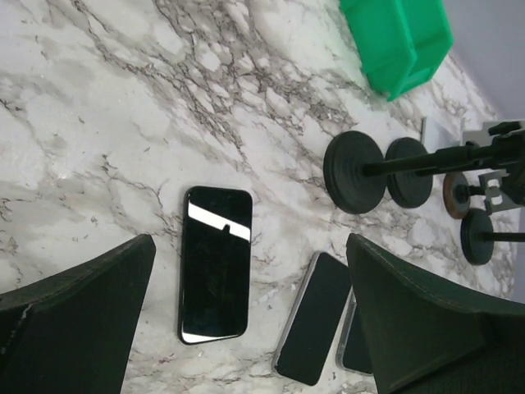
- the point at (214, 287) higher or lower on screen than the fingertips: lower
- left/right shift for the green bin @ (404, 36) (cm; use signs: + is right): +18.0
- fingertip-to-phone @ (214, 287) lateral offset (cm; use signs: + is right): -4.2
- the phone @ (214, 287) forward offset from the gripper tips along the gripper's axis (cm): 5.3
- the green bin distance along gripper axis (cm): 33.1
